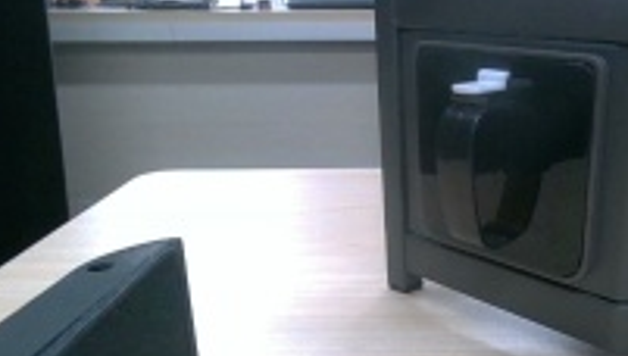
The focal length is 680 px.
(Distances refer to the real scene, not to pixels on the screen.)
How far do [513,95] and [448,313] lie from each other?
11.5cm

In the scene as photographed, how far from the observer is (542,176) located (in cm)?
24.3

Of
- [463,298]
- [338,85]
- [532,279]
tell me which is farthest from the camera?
[338,85]

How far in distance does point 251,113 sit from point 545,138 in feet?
4.783

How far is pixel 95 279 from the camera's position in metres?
0.086

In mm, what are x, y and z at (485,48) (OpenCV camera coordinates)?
(65, -49, 250)

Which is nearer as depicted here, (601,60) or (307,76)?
(601,60)

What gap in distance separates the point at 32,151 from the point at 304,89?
577 mm

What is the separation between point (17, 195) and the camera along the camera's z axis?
144.1cm

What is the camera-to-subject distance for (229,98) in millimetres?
1670

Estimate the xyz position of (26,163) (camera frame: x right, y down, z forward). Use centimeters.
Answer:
(-53.5, -2.3, 142.9)

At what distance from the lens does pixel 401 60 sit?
282mm

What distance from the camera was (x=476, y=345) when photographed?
0.276 metres

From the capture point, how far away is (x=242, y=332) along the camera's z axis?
0.997 ft

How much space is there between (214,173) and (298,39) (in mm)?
1056

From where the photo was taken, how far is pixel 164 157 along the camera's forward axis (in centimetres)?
172.4

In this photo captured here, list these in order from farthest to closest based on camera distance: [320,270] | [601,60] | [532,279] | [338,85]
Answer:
[338,85] → [320,270] → [532,279] → [601,60]

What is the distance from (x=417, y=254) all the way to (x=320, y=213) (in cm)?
17.1

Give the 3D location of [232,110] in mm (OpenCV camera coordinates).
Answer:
(-180, -156, 1677)

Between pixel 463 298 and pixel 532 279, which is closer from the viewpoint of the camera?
pixel 532 279

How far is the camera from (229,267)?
386mm
